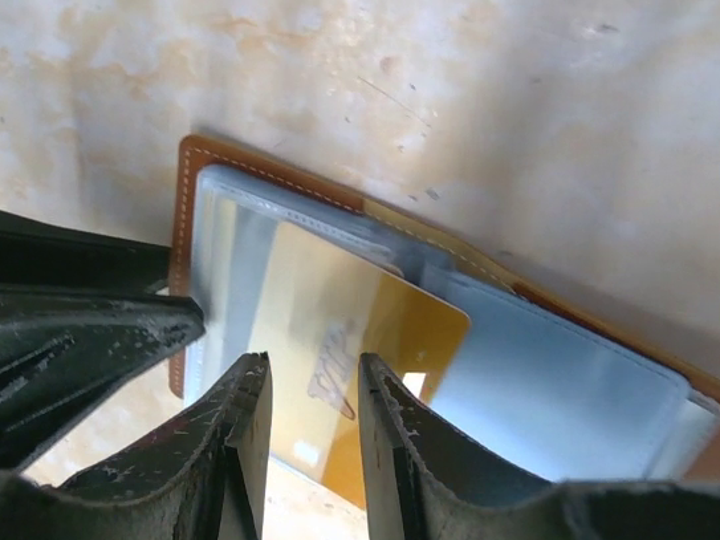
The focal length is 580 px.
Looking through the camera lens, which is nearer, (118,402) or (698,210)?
(698,210)

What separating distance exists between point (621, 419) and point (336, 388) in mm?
73

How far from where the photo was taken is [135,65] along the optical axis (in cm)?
16.8

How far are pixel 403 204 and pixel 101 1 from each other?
108 mm

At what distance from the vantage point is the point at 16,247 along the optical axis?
0.158 m

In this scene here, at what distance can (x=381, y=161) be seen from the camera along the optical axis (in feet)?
0.472

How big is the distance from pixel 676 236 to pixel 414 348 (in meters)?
0.063

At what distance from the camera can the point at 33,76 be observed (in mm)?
191

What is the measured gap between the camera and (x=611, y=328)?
133 millimetres

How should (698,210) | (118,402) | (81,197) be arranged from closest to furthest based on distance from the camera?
1. (698,210)
2. (81,197)
3. (118,402)

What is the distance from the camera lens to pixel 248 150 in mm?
161

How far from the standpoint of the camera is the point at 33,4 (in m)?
0.177

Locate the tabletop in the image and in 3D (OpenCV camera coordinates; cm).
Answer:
[560,96], at (4.1, -3.5, 12.0)

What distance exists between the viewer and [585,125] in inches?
4.71

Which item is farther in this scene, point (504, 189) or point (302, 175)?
point (302, 175)

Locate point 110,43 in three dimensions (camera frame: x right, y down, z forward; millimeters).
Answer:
(-75, -68, 169)

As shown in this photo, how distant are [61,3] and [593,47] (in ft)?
0.503

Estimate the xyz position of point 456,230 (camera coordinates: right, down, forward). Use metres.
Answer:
(0.023, -0.010, 0.142)
